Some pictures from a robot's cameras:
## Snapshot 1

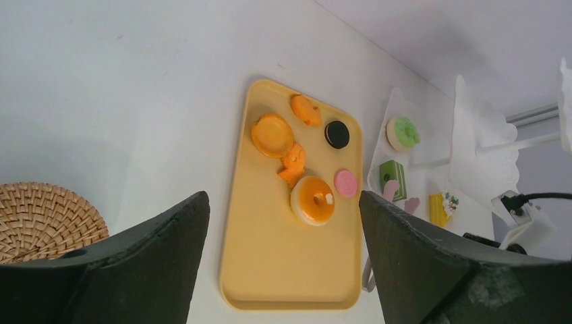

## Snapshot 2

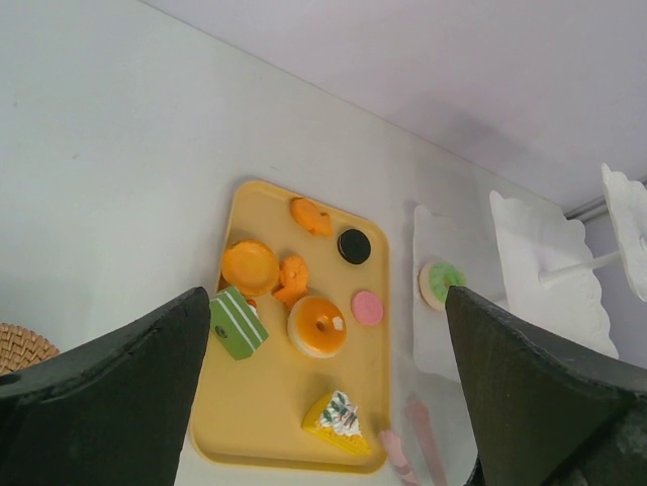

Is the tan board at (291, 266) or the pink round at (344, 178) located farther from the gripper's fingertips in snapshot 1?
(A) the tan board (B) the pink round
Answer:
B
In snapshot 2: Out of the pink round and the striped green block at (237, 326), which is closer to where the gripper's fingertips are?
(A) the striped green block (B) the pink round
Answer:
A
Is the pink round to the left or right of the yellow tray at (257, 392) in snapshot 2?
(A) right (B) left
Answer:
A
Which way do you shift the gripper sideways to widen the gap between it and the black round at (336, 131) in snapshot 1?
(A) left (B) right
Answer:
A
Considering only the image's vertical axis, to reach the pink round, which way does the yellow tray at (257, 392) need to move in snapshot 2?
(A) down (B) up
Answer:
B
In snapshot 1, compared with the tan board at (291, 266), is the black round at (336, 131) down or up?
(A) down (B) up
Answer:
B
